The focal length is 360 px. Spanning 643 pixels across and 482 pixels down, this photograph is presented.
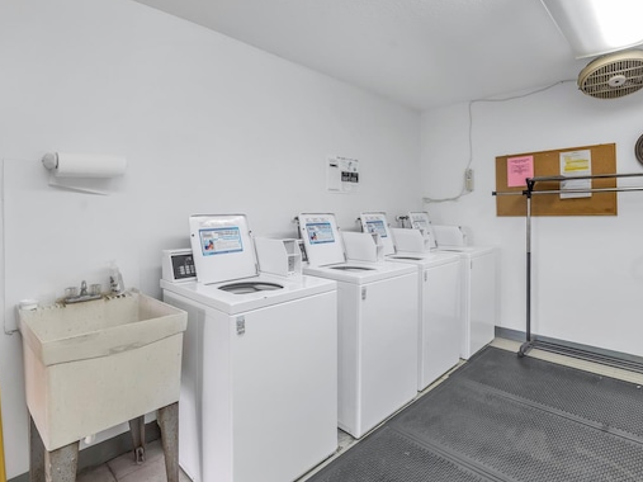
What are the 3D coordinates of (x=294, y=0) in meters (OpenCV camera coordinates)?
(-0.15, -1.31, 1.93)

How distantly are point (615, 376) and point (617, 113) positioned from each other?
208 centimetres

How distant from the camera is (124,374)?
4.31ft

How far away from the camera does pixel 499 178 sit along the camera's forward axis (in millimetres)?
3689

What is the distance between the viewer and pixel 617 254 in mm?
3129

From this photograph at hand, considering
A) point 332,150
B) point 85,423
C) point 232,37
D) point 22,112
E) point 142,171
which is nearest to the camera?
point 85,423

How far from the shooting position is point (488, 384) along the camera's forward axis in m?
2.69

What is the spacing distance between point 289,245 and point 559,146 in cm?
277

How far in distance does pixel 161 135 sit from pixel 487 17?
2.02 metres

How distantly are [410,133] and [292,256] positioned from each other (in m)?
2.61

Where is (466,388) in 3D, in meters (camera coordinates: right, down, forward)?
(1.01, 1.04, 2.63)

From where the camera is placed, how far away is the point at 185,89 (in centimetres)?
209

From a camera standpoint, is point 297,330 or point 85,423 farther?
point 297,330

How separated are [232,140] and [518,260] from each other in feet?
9.56

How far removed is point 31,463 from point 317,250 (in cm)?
187

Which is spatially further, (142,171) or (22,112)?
(142,171)

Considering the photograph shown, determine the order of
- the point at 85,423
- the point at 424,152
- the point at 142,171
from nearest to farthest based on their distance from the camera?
the point at 85,423 → the point at 142,171 → the point at 424,152

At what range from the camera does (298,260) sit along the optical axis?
2078mm

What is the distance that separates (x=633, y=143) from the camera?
9.95ft

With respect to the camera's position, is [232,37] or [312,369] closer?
[312,369]

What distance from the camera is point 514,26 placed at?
2278mm

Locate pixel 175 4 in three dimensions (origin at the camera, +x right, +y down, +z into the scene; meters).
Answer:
(-0.81, -1.31, 1.92)

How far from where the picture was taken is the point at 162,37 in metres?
1.98
